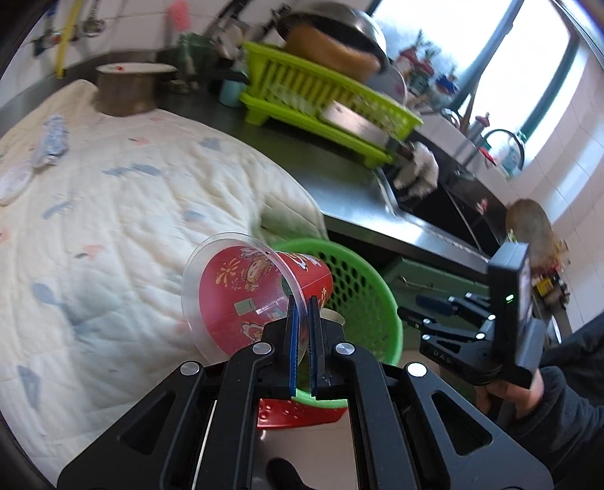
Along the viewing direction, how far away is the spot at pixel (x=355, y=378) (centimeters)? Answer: About 6.3 cm.
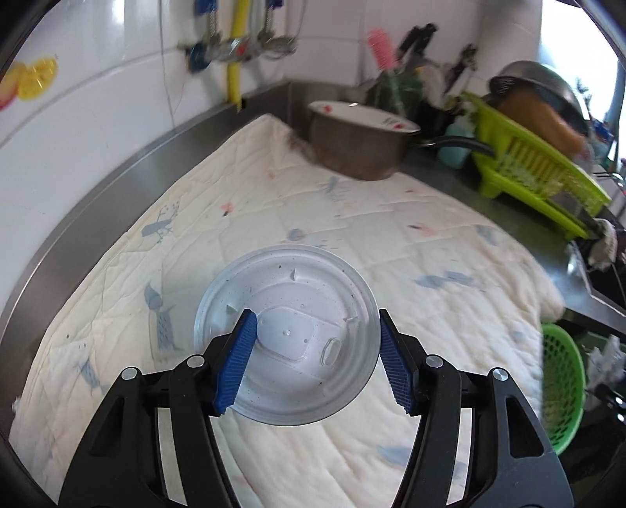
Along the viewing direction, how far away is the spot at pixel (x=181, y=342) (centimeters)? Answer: About 18.7 cm.
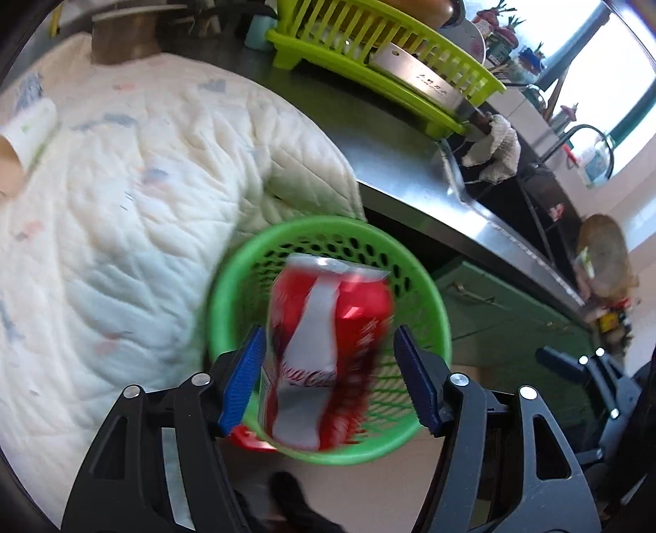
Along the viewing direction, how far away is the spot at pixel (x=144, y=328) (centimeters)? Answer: About 10.9 cm.
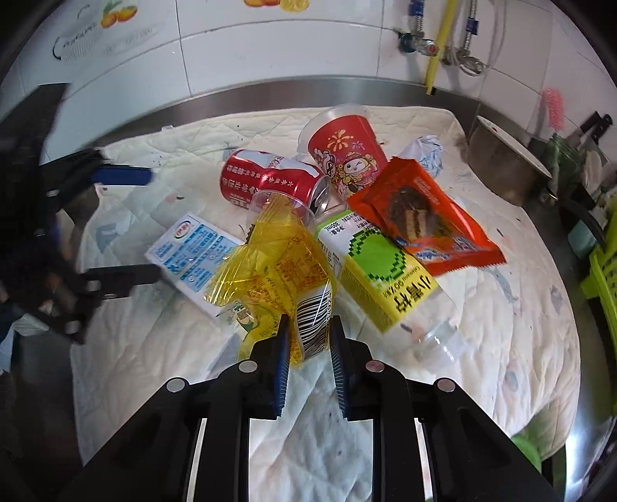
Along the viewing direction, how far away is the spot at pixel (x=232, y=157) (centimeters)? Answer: About 22.9 cm.
